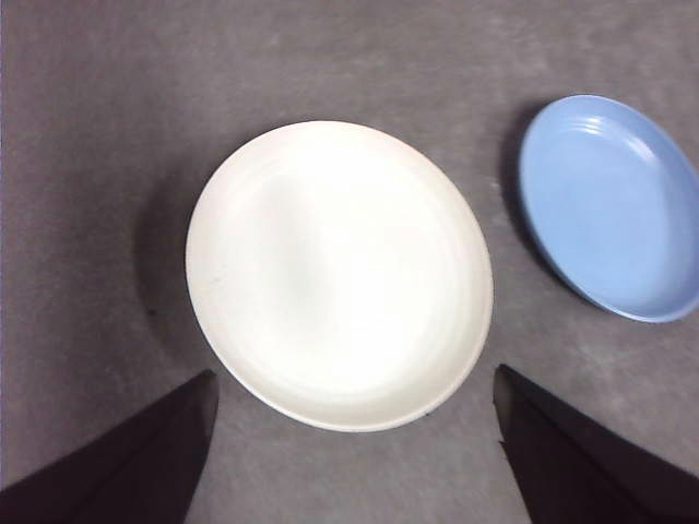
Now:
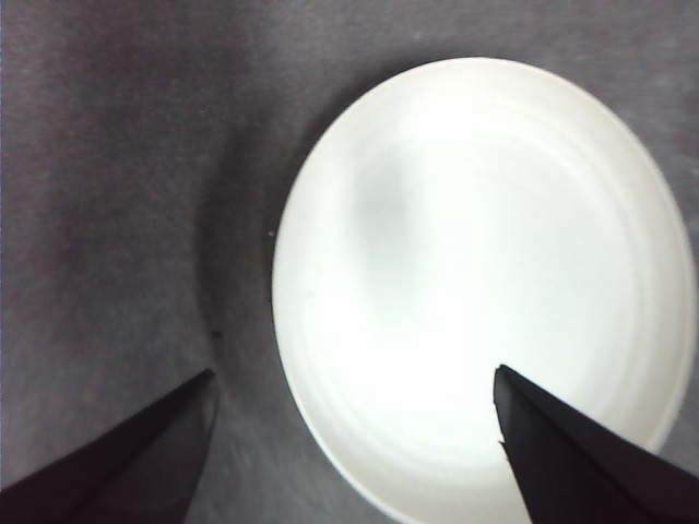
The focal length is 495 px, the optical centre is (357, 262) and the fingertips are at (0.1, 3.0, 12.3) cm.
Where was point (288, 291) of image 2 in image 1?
[200, 278]
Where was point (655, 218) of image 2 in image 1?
[461, 223]
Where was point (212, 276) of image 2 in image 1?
[147, 274]
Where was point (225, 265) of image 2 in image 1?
[156, 267]
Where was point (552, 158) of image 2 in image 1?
[387, 184]
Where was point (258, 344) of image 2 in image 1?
[183, 318]
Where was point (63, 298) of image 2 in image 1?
[43, 293]
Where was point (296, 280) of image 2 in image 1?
[205, 270]
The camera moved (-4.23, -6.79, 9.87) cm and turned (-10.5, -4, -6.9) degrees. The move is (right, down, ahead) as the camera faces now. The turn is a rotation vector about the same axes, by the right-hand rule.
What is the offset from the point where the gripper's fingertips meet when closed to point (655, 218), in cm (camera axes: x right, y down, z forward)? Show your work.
Same point in image 1: (461, 223)
Lens distortion: small
Corrected for the turn = (461, 223) rotated by (10.5, 4, 6.9) degrees = (511, 144)
Parallax in x = 511 − 655 = -144 px
Pixels from centre = 511 − 357 = 154 px
Depth = (focal length × move right − pixels from centre × move ahead) ÷ parallax = (495 × (-4.23) − 154 × 9.87) ÷ (-144) = (-2093.85 − 1519.98) ÷ (-144) = -3613.83 ÷ (-144) = 25.1 cm
Right of the camera = (x − centre x) × depth ÷ focal length = (655 − 357) × 25.1 ÷ 495 = 15.1 cm
Down from the camera = (y − centre y) × depth ÷ focal length = (218 − 262) × 25.1 ÷ 495 = -2.2 cm
Offset = (right, down, depth) − fingertips = (15.1, -2.2, 25.1) − (0.1, 3.0, 12.3) = (15.0, -5.2, 12.8) cm
Between the fingers? no
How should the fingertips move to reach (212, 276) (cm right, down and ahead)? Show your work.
Same point in image 1: (147, 274)
Lens distortion: small
Corrected for the turn = (147, 274) rotated by (10.5, 4, 6.9) degrees = (189, 160)
Parallax in y = 160 − 276 = -116 px
Pixels from centre = 160 − 262 = -102 px
Depth = (focal length × move down − pixels from centre × move ahead) ÷ parallax = (495 × (-6.79) − (-102) × 9.87) ÷ (-116) = (-3361.05 − (-1006.74)) ÷ (-116) = -2354.31 ÷ (-116) = 20.3 cm
Right of the camera = (x − centre x) × depth ÷ focal length = (212 − 357) × 20.3 ÷ 495 = -5.9 cm
Down from the camera = (y − centre y) × depth ÷ focal length = (276 − 262) × 20.3 ÷ 495 = 0.6 cm
Offset = (right, down, depth) − fingertips = (-5.9, 0.6, 20.3) − (0.1, 3.0, 12.3) = (-6.0, -2.4, 8.0) cm
Between the fingers? no
